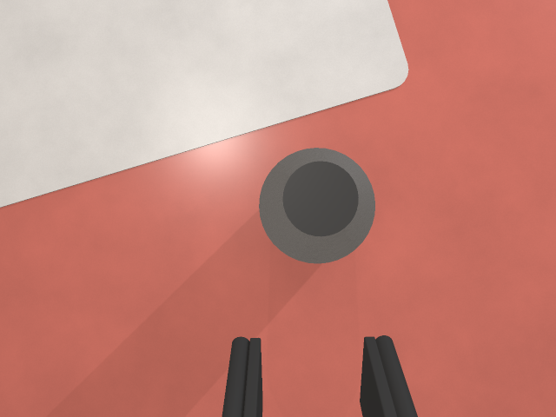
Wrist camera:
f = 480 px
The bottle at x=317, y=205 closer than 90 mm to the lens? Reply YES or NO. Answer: NO
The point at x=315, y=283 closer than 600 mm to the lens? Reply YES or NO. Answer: YES
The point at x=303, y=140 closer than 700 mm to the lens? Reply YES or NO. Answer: YES
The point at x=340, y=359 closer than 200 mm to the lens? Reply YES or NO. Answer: NO
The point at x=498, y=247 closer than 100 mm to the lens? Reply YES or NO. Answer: NO
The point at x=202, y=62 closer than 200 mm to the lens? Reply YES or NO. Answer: NO
